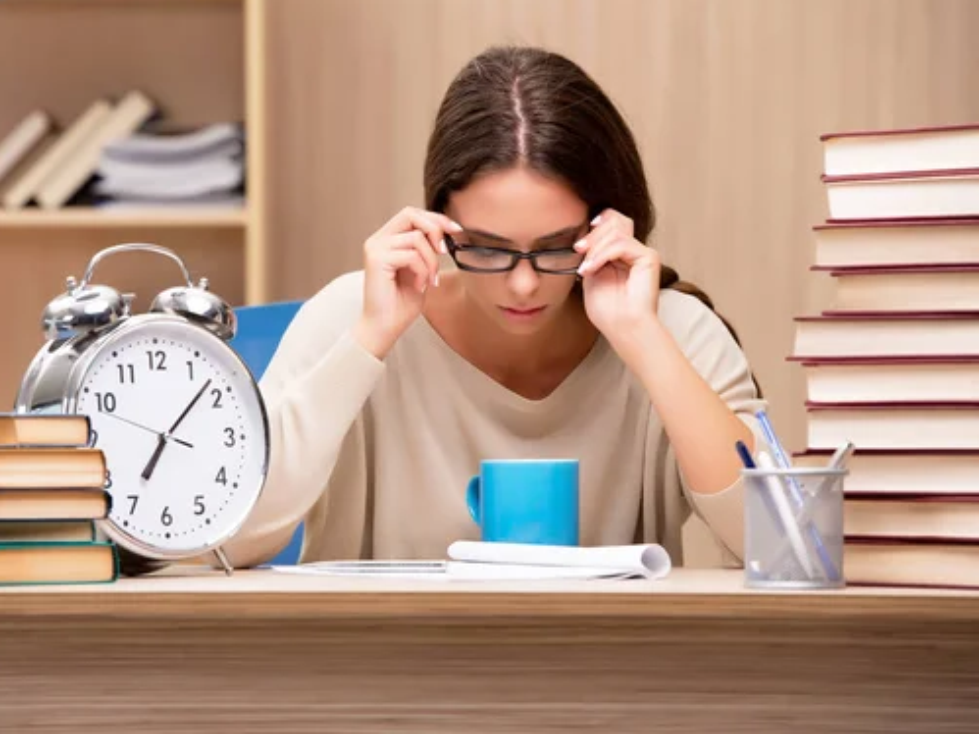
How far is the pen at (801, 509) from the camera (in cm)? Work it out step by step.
Opposite edges: (762, 408), (756, 588)
Actual size across the view ~ 15.8 cm
Size in the image = sqrt((762 - 756)**2 + (588 - 408)**2) = 180 px
Focal length ~ 3340 px
Depth = focal length * actual size / size in the image = 3340 * 15.8 / 180 = 293.2 cm
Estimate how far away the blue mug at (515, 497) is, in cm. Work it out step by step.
Opposite edges: (466, 502), (579, 502)
Actual size across the view ~ 11.1 cm
Size in the image = 579 - 466 = 113 px
Depth = focal length * actual size / size in the image = 3340 * 11.1 / 113 = 328.1 cm
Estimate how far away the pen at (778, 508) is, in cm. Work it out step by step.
Opposite edges: (740, 441), (814, 572)
Actual size across the view ~ 13.3 cm
Size in the image = sqrt((814 - 740)**2 + (572 - 441)**2) = 150 px
Depth = focal length * actual size / size in the image = 3340 * 13.3 / 150 = 296.1 cm
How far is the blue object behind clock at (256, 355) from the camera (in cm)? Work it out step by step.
Opposite edges: (266, 304), (268, 564)
Actual size across the view ~ 32.1 cm
Size in the image = sqrt((268 - 266)**2 + (564 - 304)**2) = 260 px
Depth = focal length * actual size / size in the image = 3340 * 32.1 / 260 = 412.4 cm
